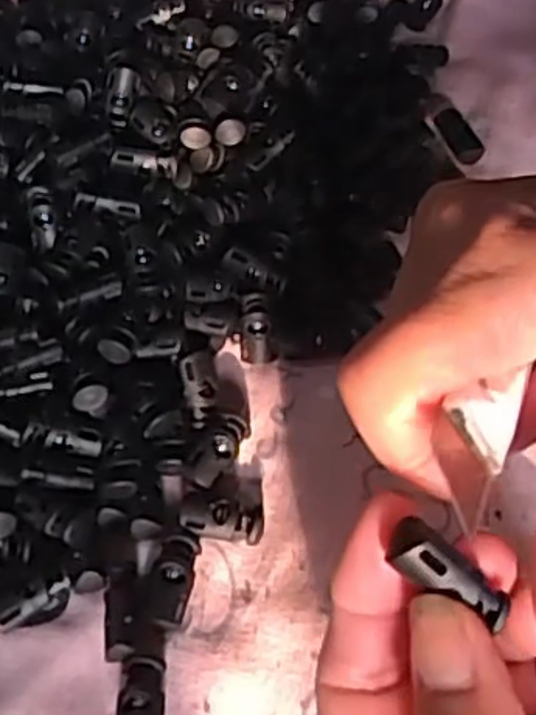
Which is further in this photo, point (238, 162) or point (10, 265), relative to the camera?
point (238, 162)

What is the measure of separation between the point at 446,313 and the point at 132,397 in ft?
0.508

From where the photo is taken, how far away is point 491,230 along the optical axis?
196 millimetres

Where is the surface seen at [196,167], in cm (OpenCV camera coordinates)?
(-3.0, -8.0, 35.3)

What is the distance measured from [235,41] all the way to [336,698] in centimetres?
27.4

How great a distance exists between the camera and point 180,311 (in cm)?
33.8

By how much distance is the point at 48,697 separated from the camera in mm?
287

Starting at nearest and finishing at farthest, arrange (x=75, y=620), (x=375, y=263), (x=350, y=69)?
(x=75, y=620) < (x=375, y=263) < (x=350, y=69)

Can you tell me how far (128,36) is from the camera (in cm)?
38.9

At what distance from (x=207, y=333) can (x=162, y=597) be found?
0.093m

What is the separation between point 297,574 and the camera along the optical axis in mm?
296

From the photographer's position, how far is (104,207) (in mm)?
333

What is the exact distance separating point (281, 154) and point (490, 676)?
0.740 ft

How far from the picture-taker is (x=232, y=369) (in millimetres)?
343

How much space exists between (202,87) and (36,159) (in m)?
0.079

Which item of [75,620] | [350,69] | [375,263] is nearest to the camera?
[75,620]

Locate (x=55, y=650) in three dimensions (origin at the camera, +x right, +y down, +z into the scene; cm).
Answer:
(-6.6, 8.7, 29.4)

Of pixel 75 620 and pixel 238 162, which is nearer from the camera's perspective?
pixel 75 620

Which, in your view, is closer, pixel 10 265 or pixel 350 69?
pixel 10 265

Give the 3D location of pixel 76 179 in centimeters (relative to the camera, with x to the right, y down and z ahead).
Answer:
(-7.7, -7.1, 33.9)

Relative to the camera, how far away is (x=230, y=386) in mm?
340

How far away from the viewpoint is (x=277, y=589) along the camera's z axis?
29.4 cm

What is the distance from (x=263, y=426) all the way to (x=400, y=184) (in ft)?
0.386
